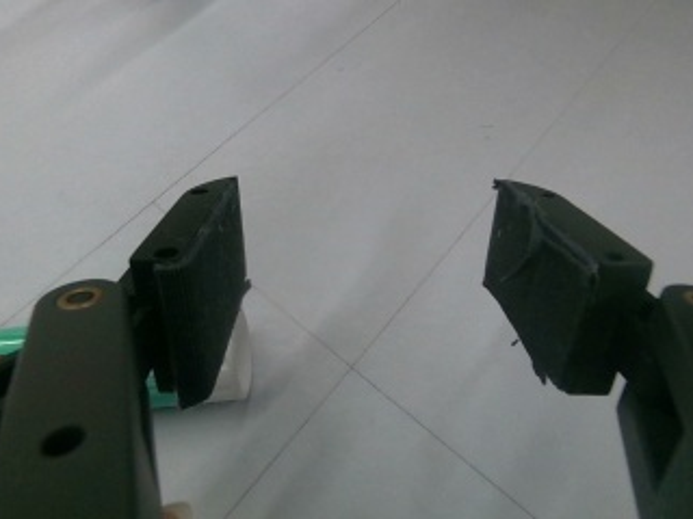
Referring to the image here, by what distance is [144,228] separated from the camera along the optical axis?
0.161 meters

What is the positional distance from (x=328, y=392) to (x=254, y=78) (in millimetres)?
134

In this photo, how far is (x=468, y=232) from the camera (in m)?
0.157

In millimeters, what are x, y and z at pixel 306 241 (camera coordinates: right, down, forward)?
(-13, -6, 157)

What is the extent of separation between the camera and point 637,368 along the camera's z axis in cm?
7.2

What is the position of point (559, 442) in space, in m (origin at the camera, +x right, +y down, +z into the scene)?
(0.056, 0.048, 0.125)

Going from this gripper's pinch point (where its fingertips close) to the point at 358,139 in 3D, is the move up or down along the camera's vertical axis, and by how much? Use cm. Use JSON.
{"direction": "up", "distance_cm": 4.1}

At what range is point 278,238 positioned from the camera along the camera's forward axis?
0.158m

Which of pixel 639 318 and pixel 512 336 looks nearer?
pixel 639 318

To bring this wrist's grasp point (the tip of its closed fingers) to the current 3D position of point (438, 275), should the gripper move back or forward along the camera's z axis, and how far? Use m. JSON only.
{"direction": "forward", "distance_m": 0.042}

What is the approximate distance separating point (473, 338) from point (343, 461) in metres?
0.051

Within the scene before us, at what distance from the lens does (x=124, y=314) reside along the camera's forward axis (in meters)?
0.074

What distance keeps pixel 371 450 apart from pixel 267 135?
0.119 m

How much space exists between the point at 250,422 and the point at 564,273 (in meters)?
0.091

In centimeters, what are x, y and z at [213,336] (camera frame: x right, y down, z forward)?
(-2.6, 1.5, 9.2)

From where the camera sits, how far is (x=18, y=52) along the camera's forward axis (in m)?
0.208

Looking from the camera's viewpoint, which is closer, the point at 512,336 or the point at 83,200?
the point at 512,336

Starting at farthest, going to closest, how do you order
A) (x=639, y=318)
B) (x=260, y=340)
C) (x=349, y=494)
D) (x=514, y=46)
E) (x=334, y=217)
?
(x=514, y=46), (x=334, y=217), (x=260, y=340), (x=349, y=494), (x=639, y=318)

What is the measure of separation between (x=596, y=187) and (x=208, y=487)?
0.155 m

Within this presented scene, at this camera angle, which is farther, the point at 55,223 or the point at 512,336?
the point at 55,223

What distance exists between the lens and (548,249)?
0.271 feet

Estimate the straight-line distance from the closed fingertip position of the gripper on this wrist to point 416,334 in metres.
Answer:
0.046

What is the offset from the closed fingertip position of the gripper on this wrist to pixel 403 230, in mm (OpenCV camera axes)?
(17, -5, 50)

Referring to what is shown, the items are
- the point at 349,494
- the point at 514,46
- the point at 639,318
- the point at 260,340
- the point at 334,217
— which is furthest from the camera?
the point at 514,46

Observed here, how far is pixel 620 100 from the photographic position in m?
0.184

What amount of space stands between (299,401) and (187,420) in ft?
0.104

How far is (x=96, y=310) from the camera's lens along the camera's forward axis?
0.243ft
